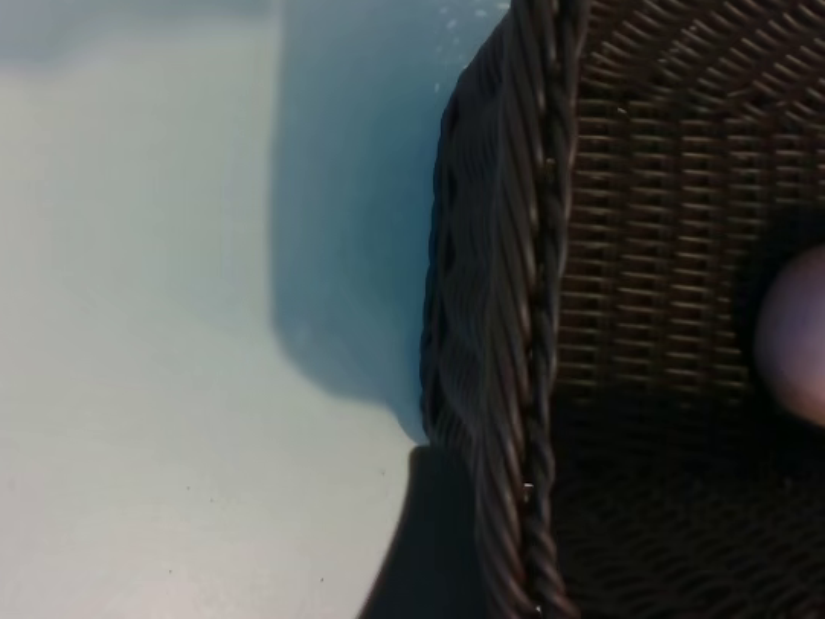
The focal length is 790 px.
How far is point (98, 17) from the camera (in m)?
0.244
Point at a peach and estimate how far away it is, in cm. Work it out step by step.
Position in the image: (795, 336)
Edge pixels: (789, 262), (789, 412)
Apparent span = 412 - 262 = 150 px
True span ≈ 5.7 cm
Distance from the camera = focal length · true span / apparent span = 790 · 5.7 / 150 = 30.0 cm
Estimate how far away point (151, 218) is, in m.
0.249
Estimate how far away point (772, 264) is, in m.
0.311
